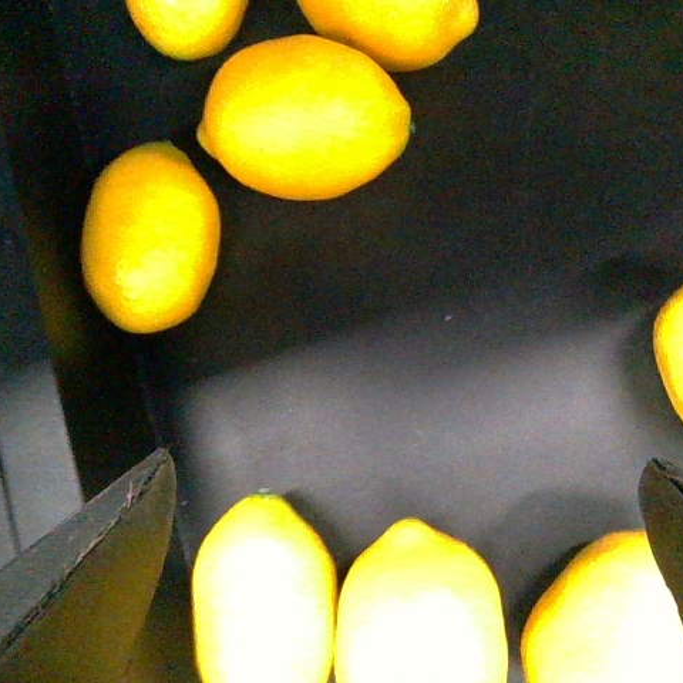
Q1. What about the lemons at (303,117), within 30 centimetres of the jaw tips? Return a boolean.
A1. True

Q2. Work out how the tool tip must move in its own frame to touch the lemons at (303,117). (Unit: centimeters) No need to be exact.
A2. In the gripper's frame, the offset from the fingertips to the lemons at (303,117) is 3 centimetres left, 4 centimetres up and 16 centimetres forward.

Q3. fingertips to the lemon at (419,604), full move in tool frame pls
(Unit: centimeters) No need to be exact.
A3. Right: 1 centimetre / down: 10 centimetres / forward: 5 centimetres.

